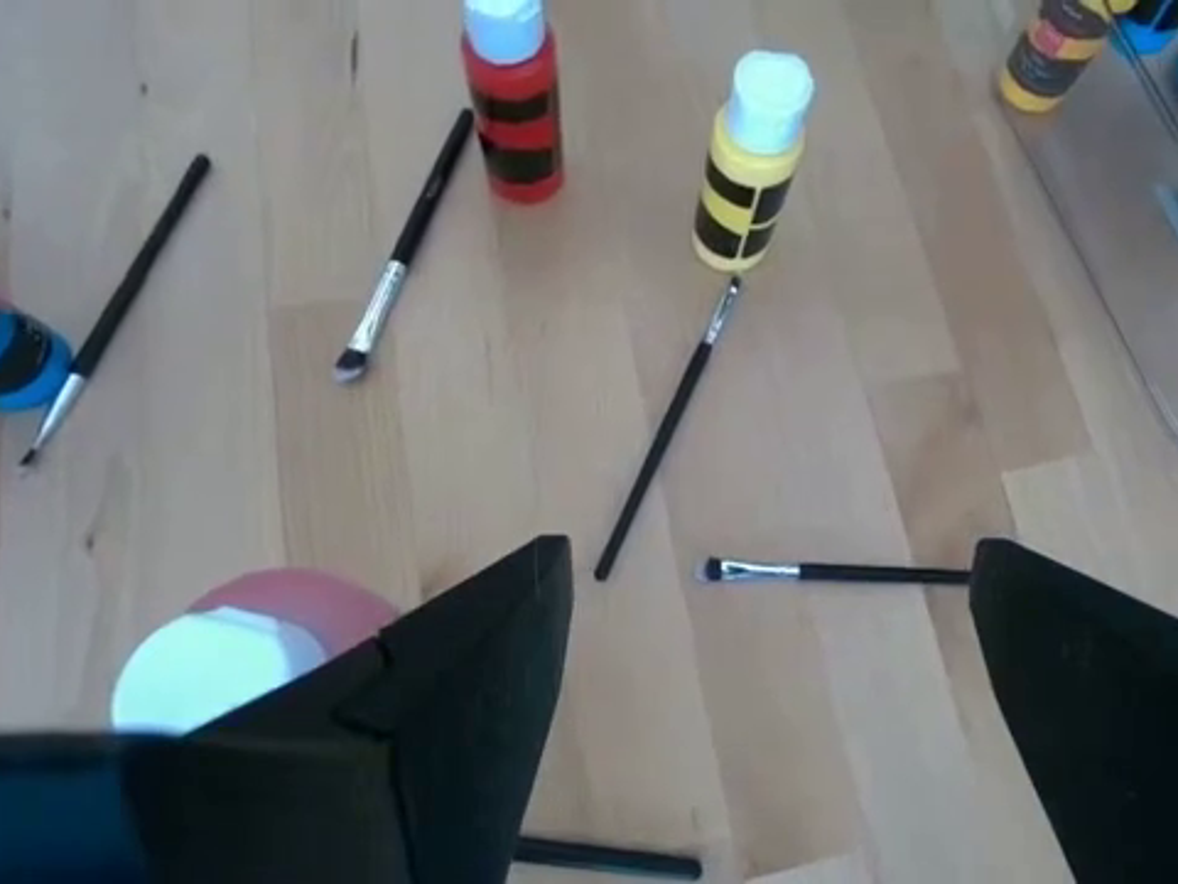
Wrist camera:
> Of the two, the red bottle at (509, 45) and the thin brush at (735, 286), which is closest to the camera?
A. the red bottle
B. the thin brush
A.
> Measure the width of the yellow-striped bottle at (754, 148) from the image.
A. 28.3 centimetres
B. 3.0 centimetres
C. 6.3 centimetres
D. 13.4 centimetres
B.
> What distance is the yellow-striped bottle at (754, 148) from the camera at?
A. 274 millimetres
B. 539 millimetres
A.
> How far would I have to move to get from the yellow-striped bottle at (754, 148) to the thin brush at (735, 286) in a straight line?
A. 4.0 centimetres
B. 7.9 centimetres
B.
